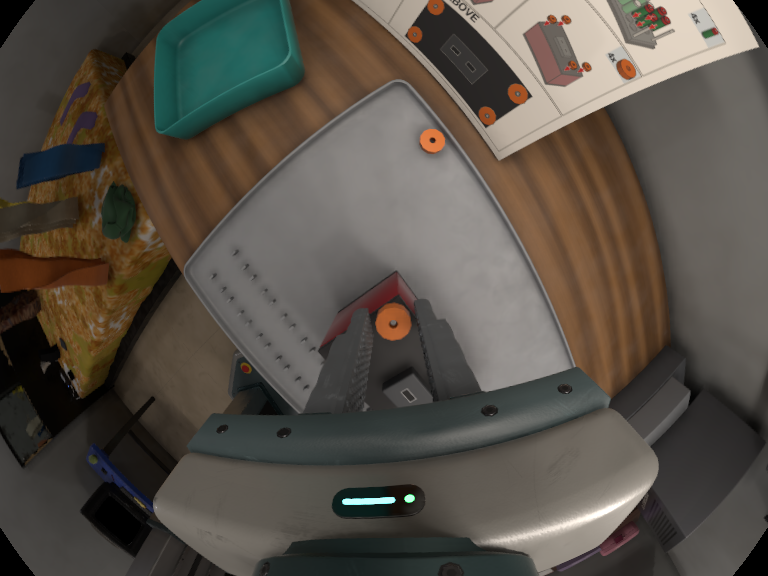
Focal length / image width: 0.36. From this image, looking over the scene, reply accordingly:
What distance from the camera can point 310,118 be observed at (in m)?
0.26

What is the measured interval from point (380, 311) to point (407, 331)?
25 millimetres

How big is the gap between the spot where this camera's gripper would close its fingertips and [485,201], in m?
0.17

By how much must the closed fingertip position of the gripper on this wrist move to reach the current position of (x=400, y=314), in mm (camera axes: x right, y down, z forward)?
(5, -4, -13)

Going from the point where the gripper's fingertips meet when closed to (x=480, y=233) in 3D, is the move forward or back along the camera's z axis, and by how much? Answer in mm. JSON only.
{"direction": "forward", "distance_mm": 76}

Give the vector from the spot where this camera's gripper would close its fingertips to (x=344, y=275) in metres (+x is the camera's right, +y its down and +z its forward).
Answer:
(-0.051, -0.037, 0.093)

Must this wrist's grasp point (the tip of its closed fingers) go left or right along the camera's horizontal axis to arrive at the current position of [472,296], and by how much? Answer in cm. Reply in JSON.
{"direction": "right", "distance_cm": 9.4}

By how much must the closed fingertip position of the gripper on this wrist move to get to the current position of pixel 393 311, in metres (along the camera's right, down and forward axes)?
(0.000, -0.006, -0.014)

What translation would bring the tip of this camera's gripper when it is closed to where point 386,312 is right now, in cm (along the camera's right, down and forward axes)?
(-0.5, -0.6, -1.4)

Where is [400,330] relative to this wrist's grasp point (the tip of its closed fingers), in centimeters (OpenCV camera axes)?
(0.5, 0.8, -1.0)

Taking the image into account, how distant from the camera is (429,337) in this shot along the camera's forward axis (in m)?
0.14

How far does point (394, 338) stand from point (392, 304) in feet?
0.08

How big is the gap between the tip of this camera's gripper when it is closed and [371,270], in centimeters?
10.2

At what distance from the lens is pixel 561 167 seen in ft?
0.85

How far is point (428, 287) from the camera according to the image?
0.30 metres

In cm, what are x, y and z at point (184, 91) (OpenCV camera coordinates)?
(-27.6, -27.2, 23.4)

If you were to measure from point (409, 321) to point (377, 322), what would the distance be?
2.3cm

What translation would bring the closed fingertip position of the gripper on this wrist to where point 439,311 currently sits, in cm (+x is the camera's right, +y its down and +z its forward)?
(5.7, 0.4, 10.1)

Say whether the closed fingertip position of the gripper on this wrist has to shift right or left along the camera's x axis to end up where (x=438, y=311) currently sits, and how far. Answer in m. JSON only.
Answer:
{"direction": "right", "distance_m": 0.055}

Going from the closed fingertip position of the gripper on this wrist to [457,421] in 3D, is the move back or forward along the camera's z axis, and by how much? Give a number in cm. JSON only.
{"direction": "back", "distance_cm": 14.3}
